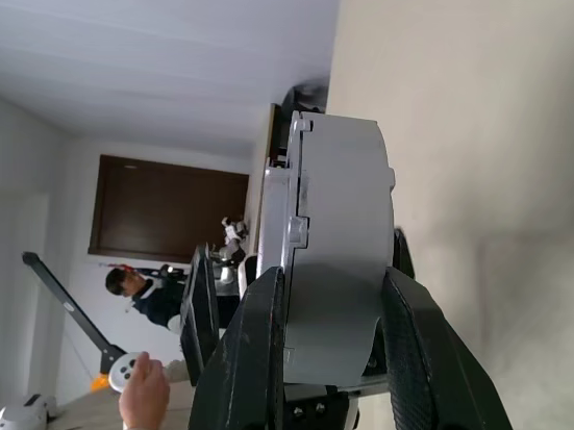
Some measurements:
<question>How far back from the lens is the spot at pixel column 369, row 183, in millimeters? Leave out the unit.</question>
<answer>103</answer>
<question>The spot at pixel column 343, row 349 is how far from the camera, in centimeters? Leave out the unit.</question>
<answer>10.3</answer>
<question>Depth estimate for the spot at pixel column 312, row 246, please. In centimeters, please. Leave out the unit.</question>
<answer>9.7</answer>
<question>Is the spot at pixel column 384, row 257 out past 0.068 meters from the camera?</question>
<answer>yes</answer>
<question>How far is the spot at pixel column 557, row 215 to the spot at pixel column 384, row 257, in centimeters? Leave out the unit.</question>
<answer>13.6</answer>
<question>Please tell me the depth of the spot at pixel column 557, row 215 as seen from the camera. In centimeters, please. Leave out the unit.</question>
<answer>18.8</answer>
